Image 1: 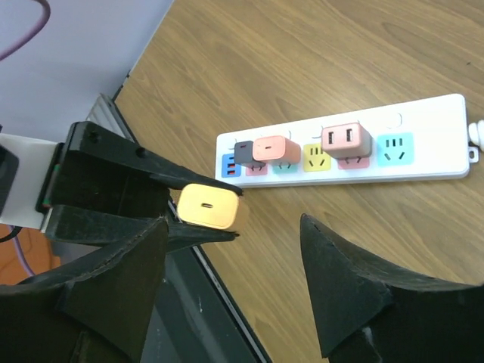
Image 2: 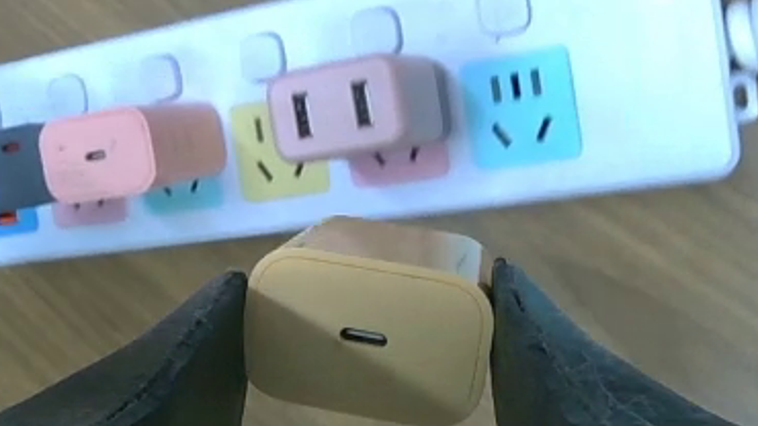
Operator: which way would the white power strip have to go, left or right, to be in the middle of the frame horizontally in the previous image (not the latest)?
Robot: left
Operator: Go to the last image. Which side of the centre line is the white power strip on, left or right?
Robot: right
